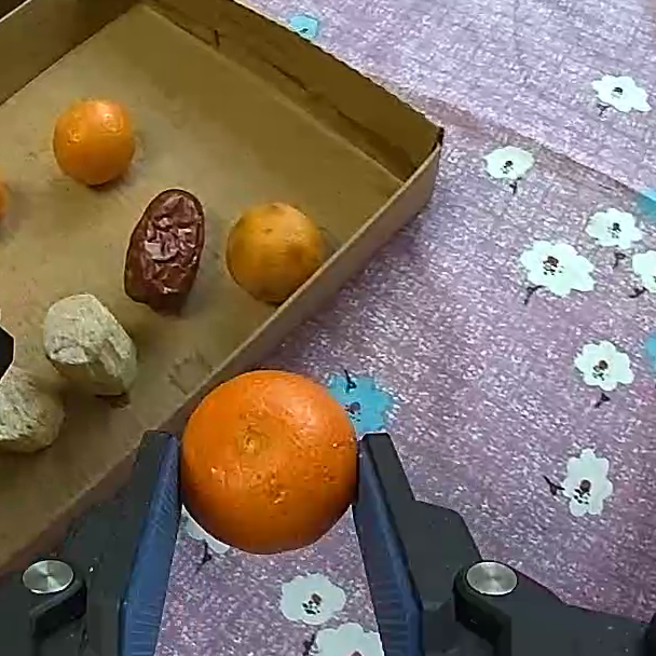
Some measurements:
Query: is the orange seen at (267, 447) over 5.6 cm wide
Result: no
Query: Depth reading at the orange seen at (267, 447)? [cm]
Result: 10.8 cm
